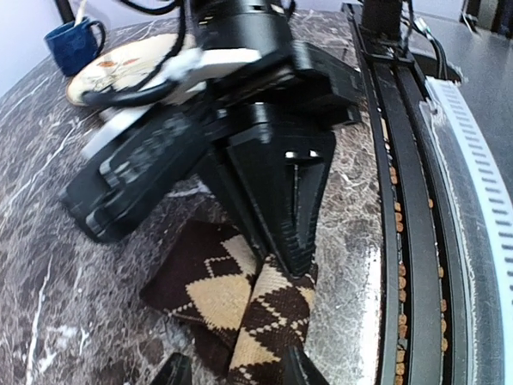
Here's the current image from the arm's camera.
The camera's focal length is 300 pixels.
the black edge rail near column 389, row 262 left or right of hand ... right
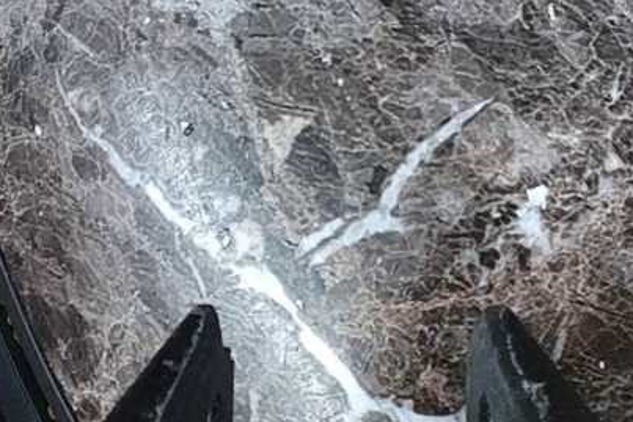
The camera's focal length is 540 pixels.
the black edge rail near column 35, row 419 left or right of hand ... left
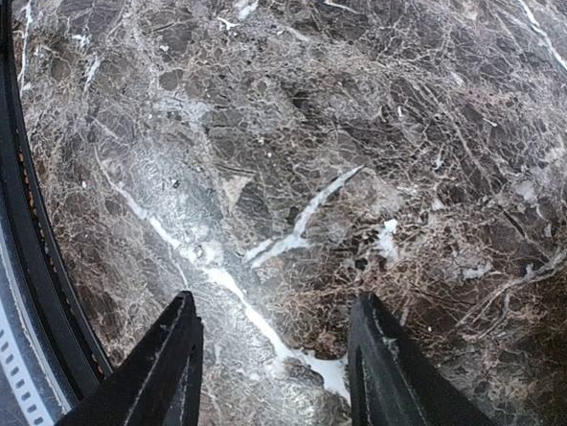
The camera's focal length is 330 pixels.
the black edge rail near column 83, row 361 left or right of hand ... left
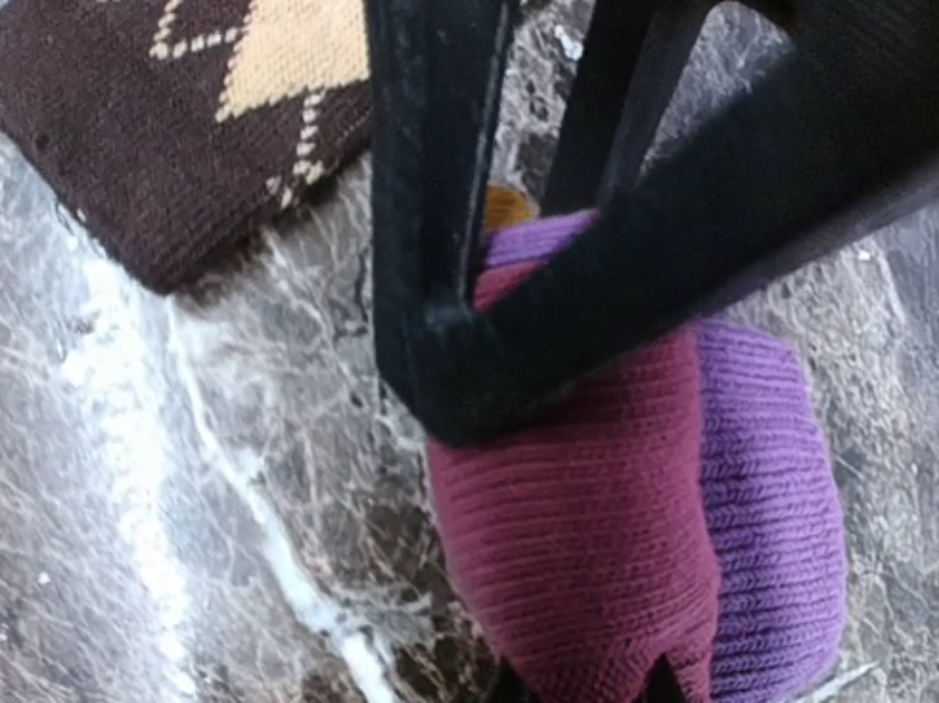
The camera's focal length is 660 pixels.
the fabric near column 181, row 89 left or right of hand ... left
